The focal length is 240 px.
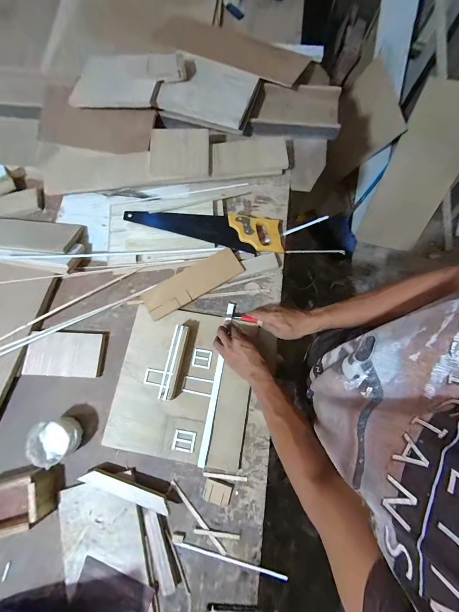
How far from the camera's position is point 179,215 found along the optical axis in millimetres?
643

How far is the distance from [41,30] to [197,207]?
1.250 meters

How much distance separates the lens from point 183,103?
0.691 m

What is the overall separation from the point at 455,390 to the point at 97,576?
70.2cm

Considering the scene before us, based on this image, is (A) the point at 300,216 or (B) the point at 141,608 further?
(A) the point at 300,216

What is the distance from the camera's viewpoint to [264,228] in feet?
2.140

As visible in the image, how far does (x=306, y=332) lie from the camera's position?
0.501 meters

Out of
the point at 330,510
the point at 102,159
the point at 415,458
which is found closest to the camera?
the point at 415,458

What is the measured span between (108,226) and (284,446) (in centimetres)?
68.1

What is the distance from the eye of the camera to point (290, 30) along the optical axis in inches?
35.13

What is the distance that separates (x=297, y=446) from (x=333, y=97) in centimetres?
93.1

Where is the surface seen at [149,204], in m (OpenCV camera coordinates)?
(-0.225, -0.285, 0.676)

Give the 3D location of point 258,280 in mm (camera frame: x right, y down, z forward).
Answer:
(78, -66, 634)

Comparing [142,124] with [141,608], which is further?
[142,124]

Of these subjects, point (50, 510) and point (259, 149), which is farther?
point (259, 149)

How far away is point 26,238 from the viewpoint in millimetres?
644

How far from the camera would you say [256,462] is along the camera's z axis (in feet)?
1.754

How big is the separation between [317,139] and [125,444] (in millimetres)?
978

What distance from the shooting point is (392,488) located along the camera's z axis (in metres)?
0.181

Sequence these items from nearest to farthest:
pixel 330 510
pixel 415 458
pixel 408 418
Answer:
pixel 415 458 < pixel 408 418 < pixel 330 510

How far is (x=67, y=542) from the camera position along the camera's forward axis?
49.6cm

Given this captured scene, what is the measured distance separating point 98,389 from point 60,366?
102 millimetres

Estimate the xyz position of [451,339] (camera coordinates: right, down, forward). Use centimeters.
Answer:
(19.0, 2.8, 20.5)
